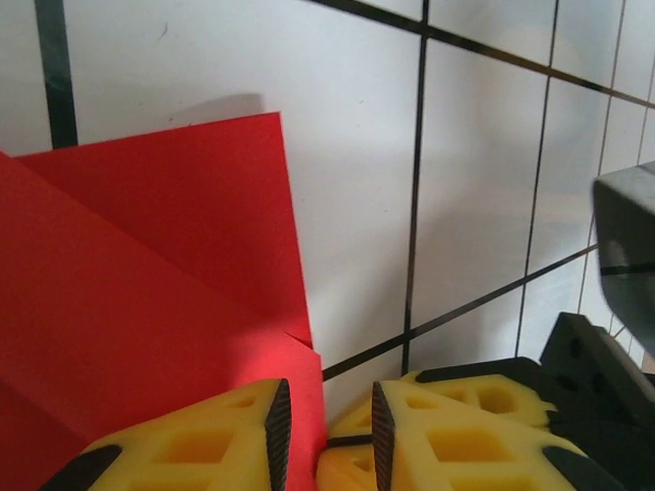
Query: Which one is deeper in the image, the spot at x=340, y=1 or the spot at x=588, y=313?
Result: I'd go with the spot at x=588, y=313.
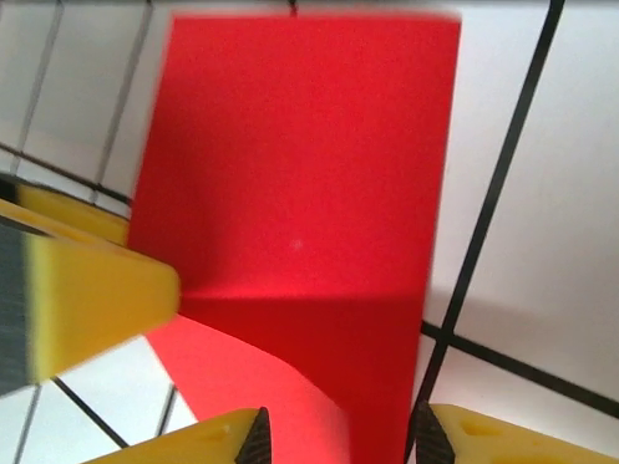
Query: Which one is deeper in the image, the spot at x=25, y=78 or the spot at x=167, y=223?
Result: I'd go with the spot at x=25, y=78.
